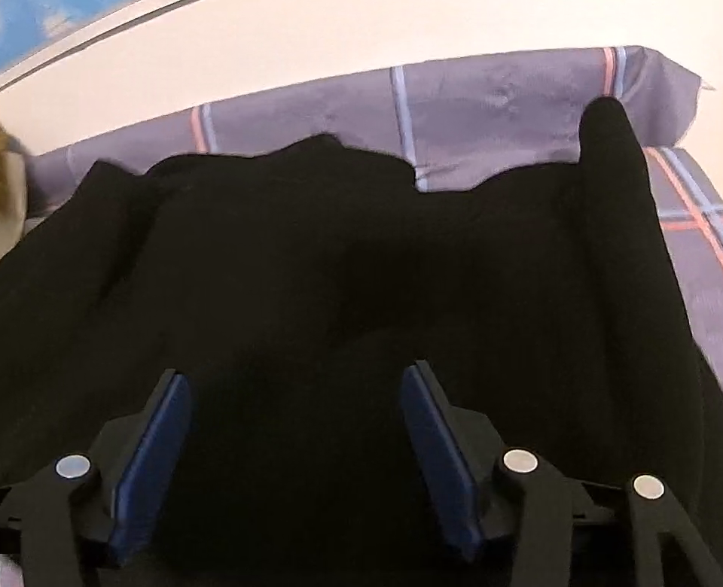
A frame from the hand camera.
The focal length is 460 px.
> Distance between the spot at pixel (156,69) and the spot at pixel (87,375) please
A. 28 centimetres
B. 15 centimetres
A
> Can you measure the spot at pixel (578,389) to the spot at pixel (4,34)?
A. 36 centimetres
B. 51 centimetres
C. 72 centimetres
B
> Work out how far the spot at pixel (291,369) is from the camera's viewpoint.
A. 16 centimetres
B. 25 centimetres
A
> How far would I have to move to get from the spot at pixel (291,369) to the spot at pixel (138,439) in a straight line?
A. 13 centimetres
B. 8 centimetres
B
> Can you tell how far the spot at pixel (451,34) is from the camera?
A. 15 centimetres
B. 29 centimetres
B
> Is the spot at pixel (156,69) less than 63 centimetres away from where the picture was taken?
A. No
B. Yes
B
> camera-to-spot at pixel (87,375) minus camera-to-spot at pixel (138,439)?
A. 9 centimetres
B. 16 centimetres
A
